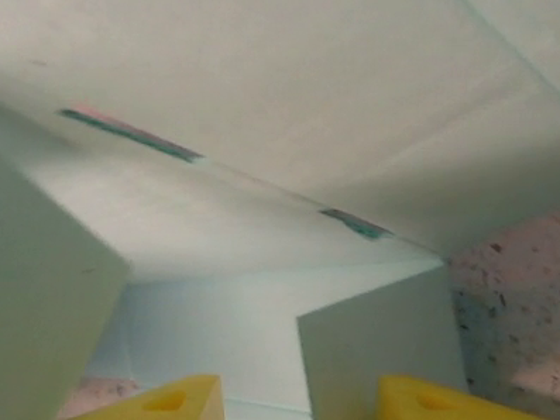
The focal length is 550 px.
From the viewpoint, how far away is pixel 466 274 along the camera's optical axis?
0.477 ft

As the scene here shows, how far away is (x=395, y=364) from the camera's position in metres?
0.105

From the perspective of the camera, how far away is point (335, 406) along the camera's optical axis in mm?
89

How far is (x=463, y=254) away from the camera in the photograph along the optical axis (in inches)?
5.78

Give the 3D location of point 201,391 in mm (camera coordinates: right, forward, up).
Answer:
(-12, 84, -27)

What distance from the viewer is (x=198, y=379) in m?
0.088

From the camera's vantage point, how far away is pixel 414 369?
0.365 ft

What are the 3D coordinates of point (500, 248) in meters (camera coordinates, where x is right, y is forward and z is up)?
(0.057, 0.141, -0.010)

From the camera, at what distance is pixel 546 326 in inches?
5.13

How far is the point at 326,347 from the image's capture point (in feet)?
0.298

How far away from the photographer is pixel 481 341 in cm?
13.9
